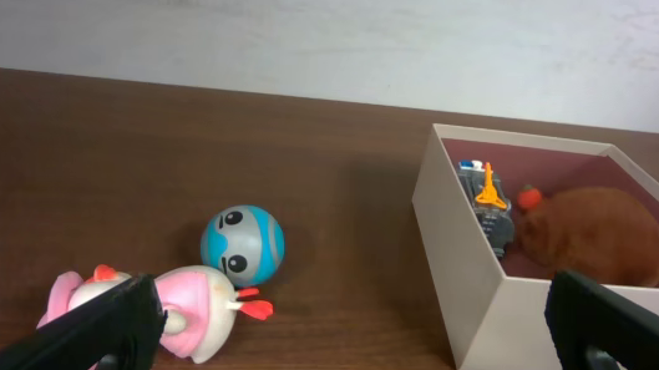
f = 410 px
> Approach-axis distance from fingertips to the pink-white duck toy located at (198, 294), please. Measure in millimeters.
The pink-white duck toy located at (198, 294) is 102 millimeters ahead.
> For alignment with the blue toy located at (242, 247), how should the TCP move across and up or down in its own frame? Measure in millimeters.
The sideways and vertical offset from the gripper's axis to the blue toy located at (242, 247) is 77 millimeters to the left and 105 millimeters down.
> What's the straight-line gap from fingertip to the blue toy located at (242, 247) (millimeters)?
approx 193 millimeters
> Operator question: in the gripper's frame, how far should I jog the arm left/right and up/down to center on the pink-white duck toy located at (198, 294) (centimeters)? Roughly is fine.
The alignment correction needed for the pink-white duck toy located at (198, 294) in the tool frame is 9 centimeters to the left and 11 centimeters down.
